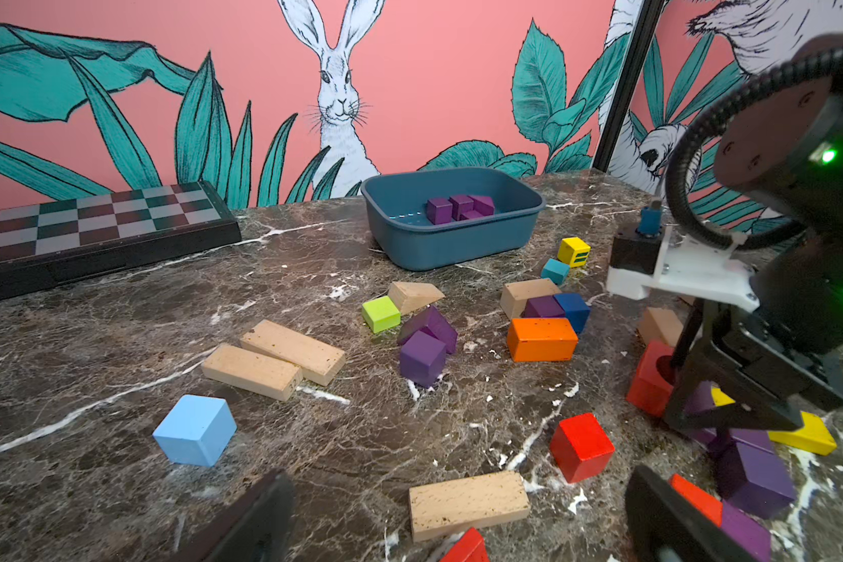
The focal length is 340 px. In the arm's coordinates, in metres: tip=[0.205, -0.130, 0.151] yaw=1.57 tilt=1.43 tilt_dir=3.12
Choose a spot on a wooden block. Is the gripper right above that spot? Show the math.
Wooden block: at (481, 501)
Spot straight below the gripper: below the picture
Offset right in the picture ≈ 0.029 m
Offset up in the picture ≈ 0.056 m
Picture right, in the arm's axes = (cos(yaw), sin(yaw)) = (cos(1.57), sin(1.57)) = (0.001, 1.000)
Picture up, in the arm's axes = (-sin(yaw), cos(yaw)) = (-1.000, 0.001)
Move = offset right × picture right + offset up × picture up = 0.029 × (0.001, 1.000) + 0.056 × (-1.000, 0.001) = (-0.056, 0.029) m
Target = tip + move = (0.205, -0.130) + (-0.056, 0.029) = (0.149, -0.101) m
Length of the move = √((-0.056)² + 0.029²) = 0.063 m
Lined up (within 0.02 m)? 0.063 ≥ 0.02, so no
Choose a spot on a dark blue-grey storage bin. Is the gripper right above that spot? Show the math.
Dark blue-grey storage bin: at (420, 245)
Spot straight below the gripper: below the picture
Offset right in the picture ≈ -0.032 m
Offset up in the picture ≈ 0.312 m
Picture right, in the arm's axes = (cos(yaw), sin(yaw)) = (cos(1.57), sin(1.57)) = (0.001, 1.000)
Picture up, in the arm's axes = (-sin(yaw), cos(yaw)) = (-1.000, 0.001)
Move = offset right × picture right + offset up × picture up = -0.032 × (0.001, 1.000) + 0.312 × (-1.000, 0.001) = (-0.312, -0.032) m
Target = tip + move = (0.205, -0.130) + (-0.312, -0.032) = (-0.107, -0.162) m
Length of the move = √((-0.312)² + (-0.032)²) = 0.314 m
Lined up (within 0.02 m)? 0.314 ≥ 0.02, so no
